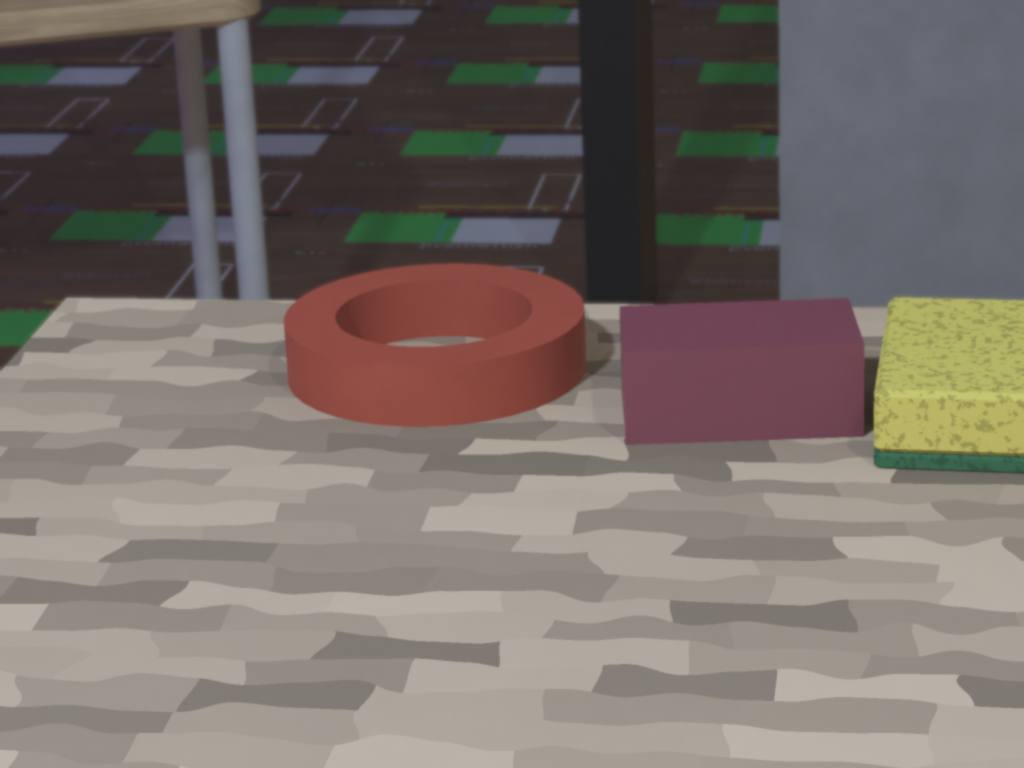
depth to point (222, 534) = 89 cm
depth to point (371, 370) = 96 cm
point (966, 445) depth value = 91 cm
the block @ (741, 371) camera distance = 93 cm
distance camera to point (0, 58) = 408 cm
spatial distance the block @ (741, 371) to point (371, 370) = 14 cm
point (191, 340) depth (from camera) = 106 cm
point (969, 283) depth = 223 cm
